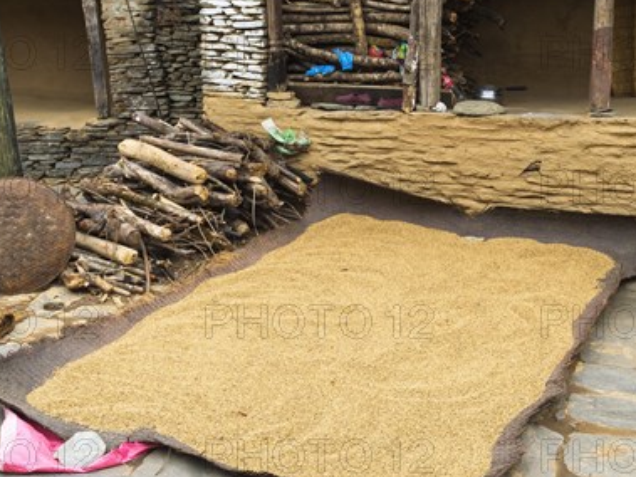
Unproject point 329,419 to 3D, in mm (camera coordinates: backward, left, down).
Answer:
(-3651, -55, 826)

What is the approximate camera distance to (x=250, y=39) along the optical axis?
726 cm

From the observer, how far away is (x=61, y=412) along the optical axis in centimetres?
378

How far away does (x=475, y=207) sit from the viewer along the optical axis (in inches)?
265

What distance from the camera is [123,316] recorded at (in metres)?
4.86

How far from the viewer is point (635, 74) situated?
765 centimetres

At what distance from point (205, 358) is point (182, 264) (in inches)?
67.0

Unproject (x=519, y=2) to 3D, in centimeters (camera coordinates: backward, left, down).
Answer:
(-837, -215, -252)

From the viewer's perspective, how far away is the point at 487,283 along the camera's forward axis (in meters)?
5.37

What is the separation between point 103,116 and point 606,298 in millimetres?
6470

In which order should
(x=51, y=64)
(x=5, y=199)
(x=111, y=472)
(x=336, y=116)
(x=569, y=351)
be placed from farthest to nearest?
(x=51, y=64) → (x=336, y=116) → (x=5, y=199) → (x=569, y=351) → (x=111, y=472)

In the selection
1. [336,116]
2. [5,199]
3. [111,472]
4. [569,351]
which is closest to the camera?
[111,472]

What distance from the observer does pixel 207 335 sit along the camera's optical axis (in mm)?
4637

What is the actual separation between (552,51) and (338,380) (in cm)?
566

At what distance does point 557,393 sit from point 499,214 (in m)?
3.05

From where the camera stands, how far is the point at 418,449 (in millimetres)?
3396

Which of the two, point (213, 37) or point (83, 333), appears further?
point (213, 37)

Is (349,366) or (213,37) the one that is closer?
(349,366)

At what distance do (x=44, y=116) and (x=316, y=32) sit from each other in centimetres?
419

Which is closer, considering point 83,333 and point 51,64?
point 83,333

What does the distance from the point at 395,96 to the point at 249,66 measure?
138 cm

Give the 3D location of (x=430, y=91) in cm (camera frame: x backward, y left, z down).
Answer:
(-679, -97, -126)

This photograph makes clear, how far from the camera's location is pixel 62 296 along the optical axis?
545 centimetres
